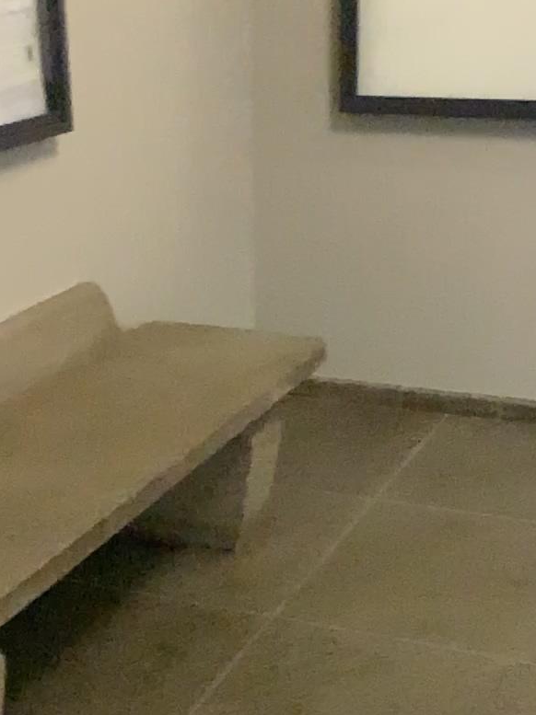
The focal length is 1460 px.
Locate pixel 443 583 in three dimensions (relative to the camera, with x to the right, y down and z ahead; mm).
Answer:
(396, 513, 3287)

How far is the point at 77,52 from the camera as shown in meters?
3.41

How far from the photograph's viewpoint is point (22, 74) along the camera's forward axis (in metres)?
3.21

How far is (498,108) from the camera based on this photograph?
160 inches

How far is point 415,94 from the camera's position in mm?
4148

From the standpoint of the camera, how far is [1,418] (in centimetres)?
307

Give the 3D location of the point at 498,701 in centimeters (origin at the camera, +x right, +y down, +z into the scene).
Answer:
(45, 67, 281)

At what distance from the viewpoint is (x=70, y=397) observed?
319 cm

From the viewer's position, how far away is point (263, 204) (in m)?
4.40

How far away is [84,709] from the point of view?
2789 mm

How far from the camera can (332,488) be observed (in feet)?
12.5
